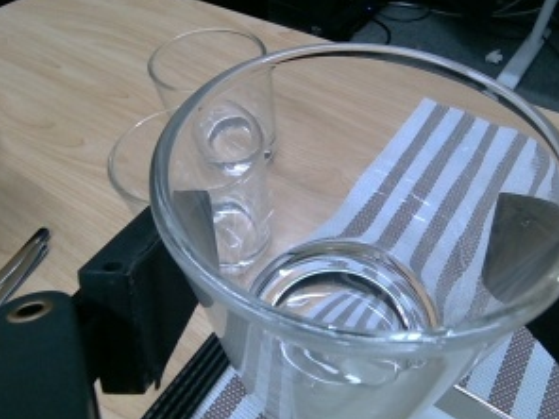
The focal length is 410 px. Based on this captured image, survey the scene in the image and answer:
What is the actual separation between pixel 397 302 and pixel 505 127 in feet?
0.210

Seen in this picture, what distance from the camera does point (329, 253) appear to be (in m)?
0.130

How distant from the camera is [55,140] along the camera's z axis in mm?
353

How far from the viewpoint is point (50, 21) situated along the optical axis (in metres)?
0.489

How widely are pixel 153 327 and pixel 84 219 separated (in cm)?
25.1

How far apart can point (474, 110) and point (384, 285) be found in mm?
64

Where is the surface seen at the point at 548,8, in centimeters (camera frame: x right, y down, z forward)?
(94.1, -70.6, 133.9)

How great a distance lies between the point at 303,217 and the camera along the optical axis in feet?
0.394

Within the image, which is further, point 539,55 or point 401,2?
point 401,2

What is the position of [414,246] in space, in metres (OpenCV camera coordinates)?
(0.039, 0.011, 0.115)

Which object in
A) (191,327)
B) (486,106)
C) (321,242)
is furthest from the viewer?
(191,327)

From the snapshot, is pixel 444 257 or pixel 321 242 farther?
pixel 321 242

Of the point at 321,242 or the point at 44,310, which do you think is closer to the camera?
the point at 44,310

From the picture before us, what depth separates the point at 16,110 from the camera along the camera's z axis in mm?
384

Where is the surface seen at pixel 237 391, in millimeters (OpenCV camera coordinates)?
(-21, 93, 212)

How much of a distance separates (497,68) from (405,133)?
1.588 meters

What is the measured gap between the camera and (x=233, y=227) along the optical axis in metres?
0.100

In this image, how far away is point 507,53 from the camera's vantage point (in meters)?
1.461

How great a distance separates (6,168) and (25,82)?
0.405 ft

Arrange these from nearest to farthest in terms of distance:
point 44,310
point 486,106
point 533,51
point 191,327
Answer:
point 44,310
point 486,106
point 191,327
point 533,51

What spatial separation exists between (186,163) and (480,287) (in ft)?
0.220

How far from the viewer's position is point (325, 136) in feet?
0.328

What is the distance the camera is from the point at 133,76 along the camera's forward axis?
1.330 feet
